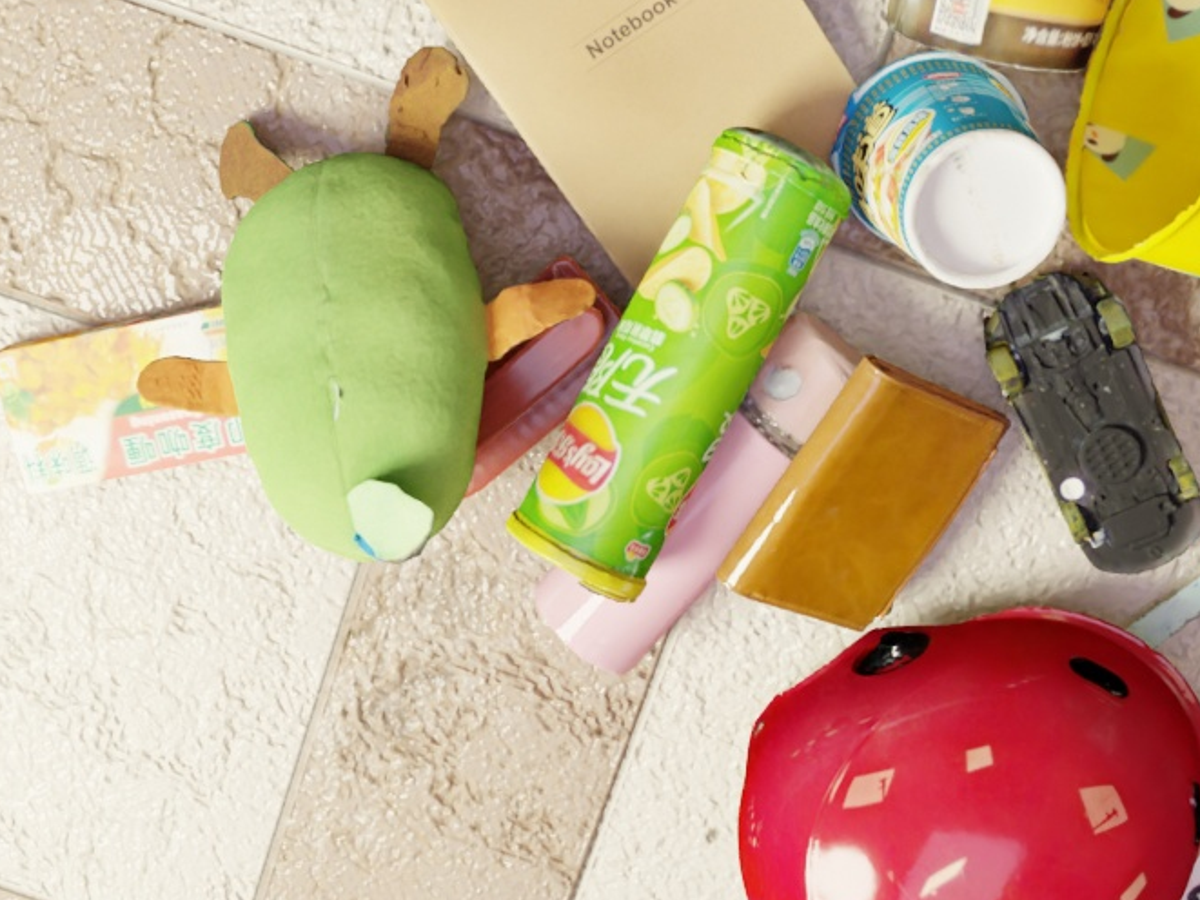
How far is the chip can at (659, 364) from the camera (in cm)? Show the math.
Edge pixels: (796, 148), (565, 571)
True span across the view ≈ 22.2 cm
Apparent span = √((796 - 565)² + (571 - 148)²) = 482 px
Focal length ≈ 1670 px
Depth = focal length · true span / apparent span = 1670 · 22.2 / 482 = 76.9 cm
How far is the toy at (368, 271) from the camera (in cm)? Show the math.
Edge pixels: (454, 52), (192, 412)
True span across the view ≈ 20.7 cm
Apparent span = √((454 - 192)² + (412 - 52)²) = 445 px
Depth = focal length · true span / apparent span = 1670 · 20.7 / 445 = 77.7 cm
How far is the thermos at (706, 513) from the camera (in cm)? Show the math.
Edge pixels: (851, 347), (565, 647)
True span across the view ≈ 20.6 cm
Apparent span = √((851 - 565)² + (647 - 347)²) = 414 px
Depth = focal length · true span / apparent span = 1670 · 20.6 / 414 = 83.1 cm
